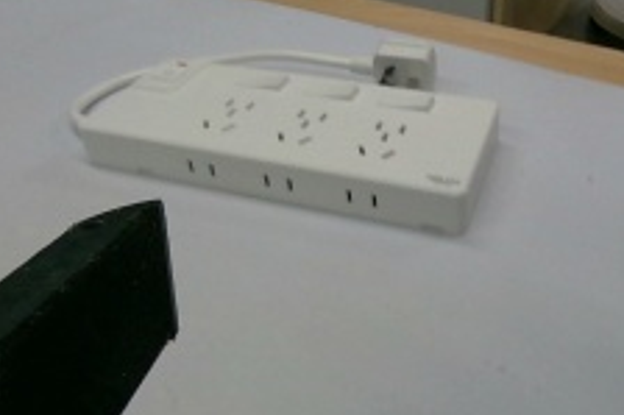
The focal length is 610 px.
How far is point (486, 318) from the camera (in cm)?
24.0
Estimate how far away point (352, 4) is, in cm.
57.5
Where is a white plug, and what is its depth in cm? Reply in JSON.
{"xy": [402, 62], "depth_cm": 36.1}
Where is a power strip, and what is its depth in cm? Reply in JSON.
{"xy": [363, 149], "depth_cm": 29.6}
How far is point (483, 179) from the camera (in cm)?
30.8
